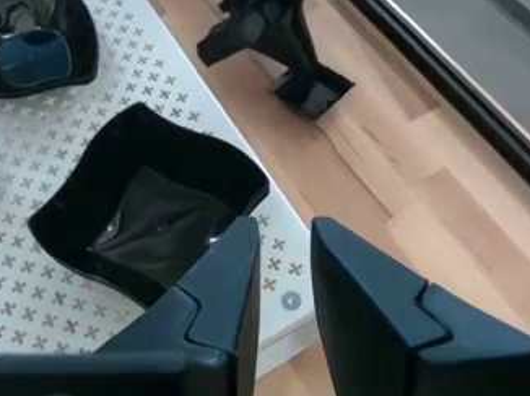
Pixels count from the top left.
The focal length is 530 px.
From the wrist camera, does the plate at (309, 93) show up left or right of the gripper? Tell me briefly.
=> The plate at (309, 93)? right.
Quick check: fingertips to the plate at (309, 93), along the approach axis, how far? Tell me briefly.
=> Approx. 0.402 m.
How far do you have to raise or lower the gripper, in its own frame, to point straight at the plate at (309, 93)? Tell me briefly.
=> You'd move 0.068 m down.
